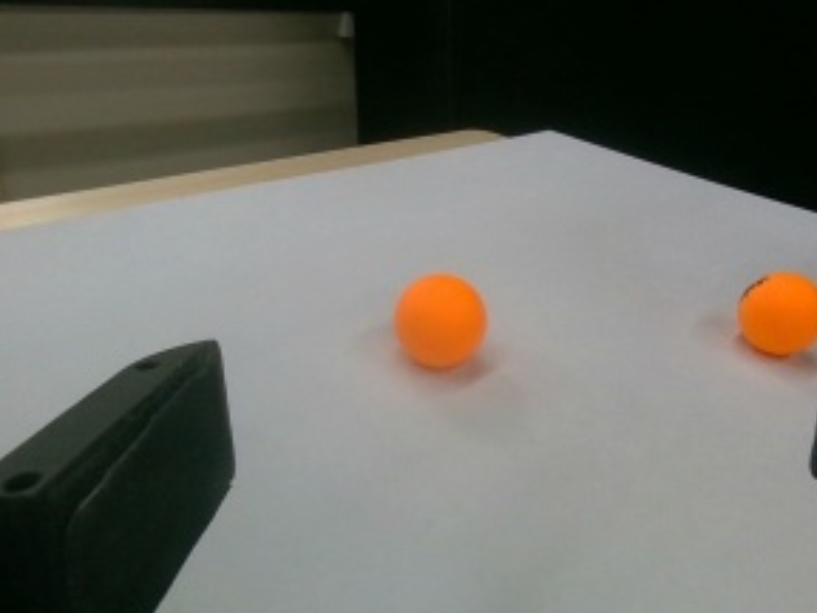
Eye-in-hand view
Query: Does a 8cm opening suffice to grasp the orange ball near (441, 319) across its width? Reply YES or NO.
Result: YES
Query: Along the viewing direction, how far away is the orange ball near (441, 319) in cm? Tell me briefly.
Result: Looking through the camera, the orange ball near (441, 319) is about 25.1cm away.
